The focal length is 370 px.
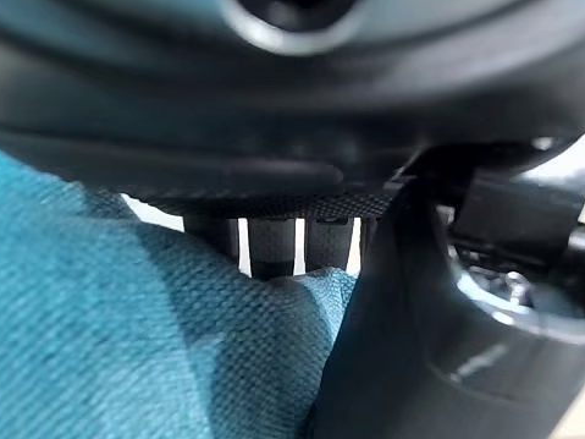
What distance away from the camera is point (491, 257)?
0.201 feet

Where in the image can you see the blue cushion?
(88, 378)

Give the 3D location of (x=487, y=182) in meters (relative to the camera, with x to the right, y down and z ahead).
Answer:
(0.031, -0.006, 0.058)

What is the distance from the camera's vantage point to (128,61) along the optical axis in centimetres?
5.1

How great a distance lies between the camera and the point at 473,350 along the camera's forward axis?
0.174ft

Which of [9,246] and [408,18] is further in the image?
[9,246]

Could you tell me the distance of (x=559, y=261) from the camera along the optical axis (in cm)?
5.9

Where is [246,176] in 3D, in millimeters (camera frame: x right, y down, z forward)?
(-8, -7, 63)

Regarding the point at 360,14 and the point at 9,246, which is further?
the point at 9,246

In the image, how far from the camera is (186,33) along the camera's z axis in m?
0.049

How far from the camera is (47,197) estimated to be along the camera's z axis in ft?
0.240

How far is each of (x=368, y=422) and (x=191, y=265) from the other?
4.5cm

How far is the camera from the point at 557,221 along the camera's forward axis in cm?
5.8

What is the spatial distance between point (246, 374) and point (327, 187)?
4.0 centimetres

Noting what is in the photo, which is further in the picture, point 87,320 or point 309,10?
point 87,320

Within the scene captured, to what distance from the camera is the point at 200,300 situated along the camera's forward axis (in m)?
0.072

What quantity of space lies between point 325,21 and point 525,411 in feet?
0.214

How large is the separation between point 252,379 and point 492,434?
0.146ft
